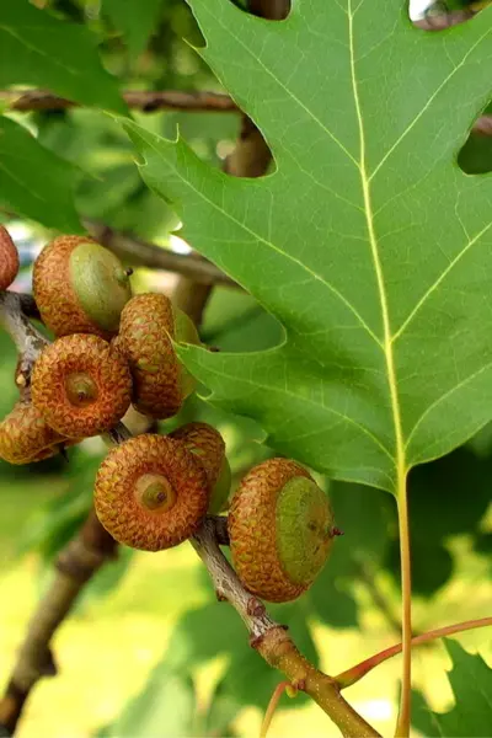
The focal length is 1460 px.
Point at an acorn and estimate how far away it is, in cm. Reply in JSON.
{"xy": [279, 530], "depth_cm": 19.5}
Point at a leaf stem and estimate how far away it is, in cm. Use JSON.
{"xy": [405, 613], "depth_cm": 20.3}
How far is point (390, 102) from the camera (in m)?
0.215
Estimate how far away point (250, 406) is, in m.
0.211
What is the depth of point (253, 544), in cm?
19.3
